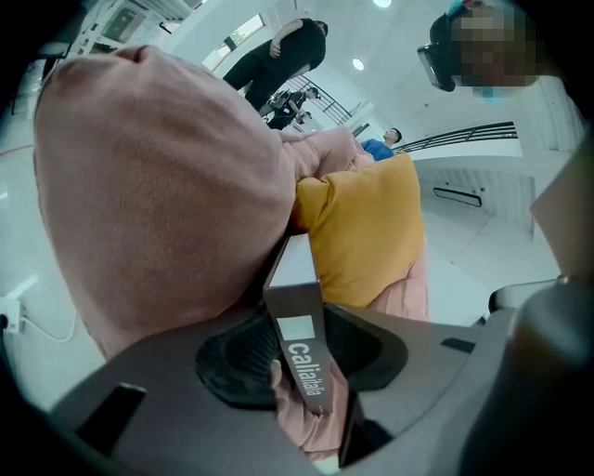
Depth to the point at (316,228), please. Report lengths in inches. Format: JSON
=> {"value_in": 8.7}
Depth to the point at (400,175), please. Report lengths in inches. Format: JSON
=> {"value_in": 12.0}
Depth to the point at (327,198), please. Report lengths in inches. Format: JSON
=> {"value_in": 8.7}
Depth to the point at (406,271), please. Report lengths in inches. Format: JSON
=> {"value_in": 16.8}
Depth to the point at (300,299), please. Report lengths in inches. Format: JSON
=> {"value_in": 3.1}
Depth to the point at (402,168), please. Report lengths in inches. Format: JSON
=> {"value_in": 12.5}
